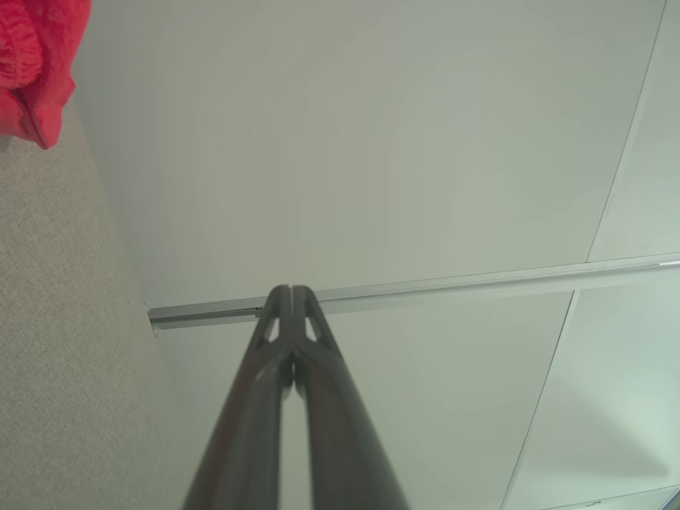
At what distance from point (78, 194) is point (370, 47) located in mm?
523

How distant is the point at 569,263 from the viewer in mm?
883

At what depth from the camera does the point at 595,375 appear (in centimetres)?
105.9

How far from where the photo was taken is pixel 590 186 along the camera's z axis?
809 mm

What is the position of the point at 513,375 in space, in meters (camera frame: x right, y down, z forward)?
(0.478, 0.334, 0.999)

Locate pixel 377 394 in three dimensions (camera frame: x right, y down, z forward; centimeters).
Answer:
(10.0, 37.4, 93.9)

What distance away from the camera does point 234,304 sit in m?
0.758

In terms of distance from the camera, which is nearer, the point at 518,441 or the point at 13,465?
the point at 13,465

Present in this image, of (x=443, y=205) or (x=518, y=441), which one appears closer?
(x=443, y=205)

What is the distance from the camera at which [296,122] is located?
2.072 feet

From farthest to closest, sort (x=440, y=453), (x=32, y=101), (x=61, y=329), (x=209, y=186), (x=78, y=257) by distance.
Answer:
(x=440, y=453), (x=209, y=186), (x=78, y=257), (x=61, y=329), (x=32, y=101)

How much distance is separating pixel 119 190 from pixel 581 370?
125.4 centimetres

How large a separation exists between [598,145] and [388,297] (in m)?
0.532

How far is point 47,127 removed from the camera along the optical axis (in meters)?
0.182

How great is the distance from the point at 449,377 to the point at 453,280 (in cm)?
29.6

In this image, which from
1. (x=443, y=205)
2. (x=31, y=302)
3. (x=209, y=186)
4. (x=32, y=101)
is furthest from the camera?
(x=443, y=205)

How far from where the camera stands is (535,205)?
0.803m

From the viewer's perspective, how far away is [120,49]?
1.708ft

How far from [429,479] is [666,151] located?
1076mm

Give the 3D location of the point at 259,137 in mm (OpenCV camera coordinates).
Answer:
(-145, -213, 627)

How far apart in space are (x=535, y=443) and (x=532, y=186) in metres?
0.854

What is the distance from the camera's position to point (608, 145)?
30.57 inches

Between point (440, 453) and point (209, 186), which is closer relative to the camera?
point (209, 186)
